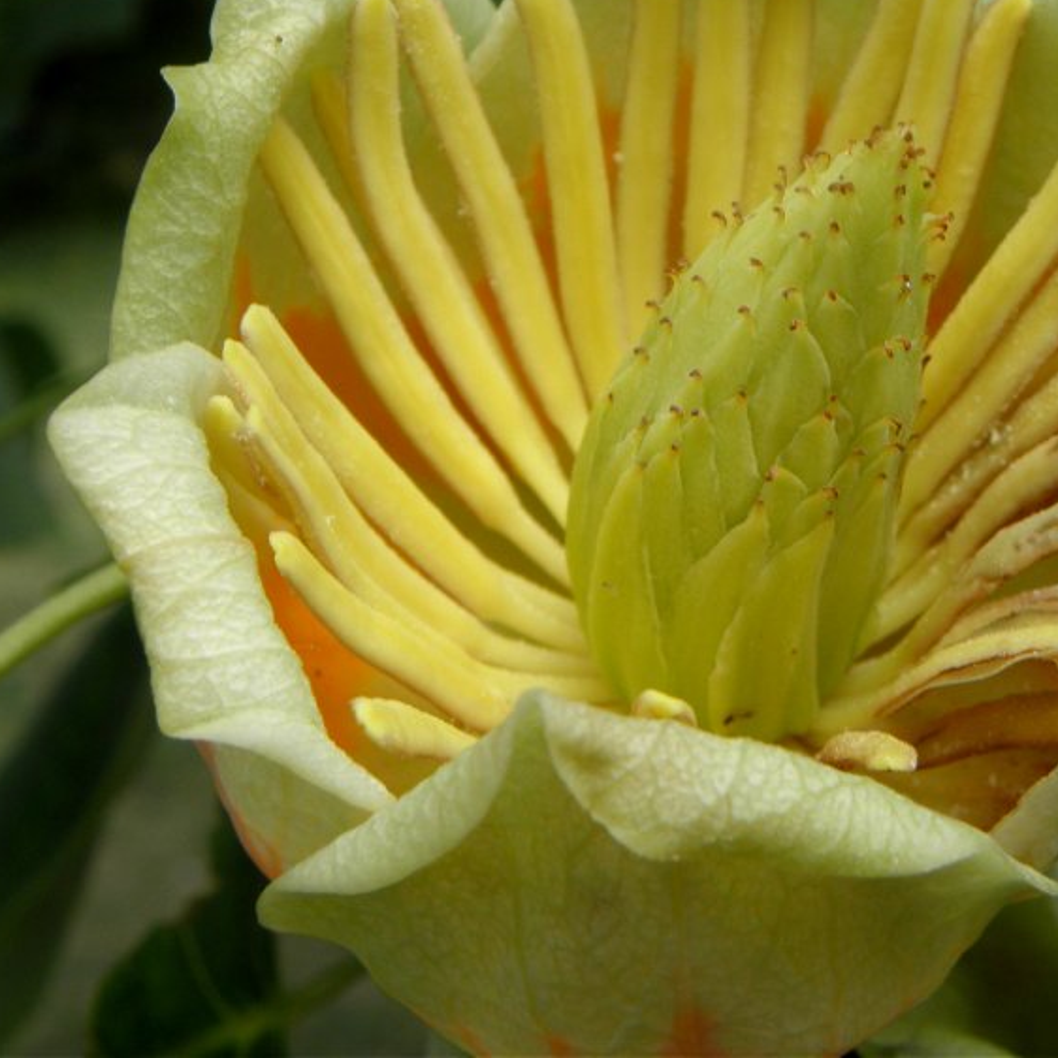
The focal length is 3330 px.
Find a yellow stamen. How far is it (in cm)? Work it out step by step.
Position in the image: (433, 255)
Endpoints: (354, 10), (554, 514)
Apparent span = sqrt((554 - 354)^2 + (514 - 10)^2) = 542 px
Actual span ≈ 2.7 cm
Depth = focal length * actual span / apparent span = 3330 * 2.7 / 542 = 16.6 cm
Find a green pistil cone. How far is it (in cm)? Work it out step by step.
Position in the image: (759, 448)
Endpoints: (680, 697), (889, 132)
Apparent span = sqrt((889 - 680)^2 + (697 - 132)^2) = 602 px
Actual span ≈ 2.8 cm
Depth = focal length * actual span / apparent span = 3330 * 2.8 / 602 = 15.5 cm
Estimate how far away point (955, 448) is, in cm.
16.3
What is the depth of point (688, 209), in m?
0.17
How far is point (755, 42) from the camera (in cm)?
17.0
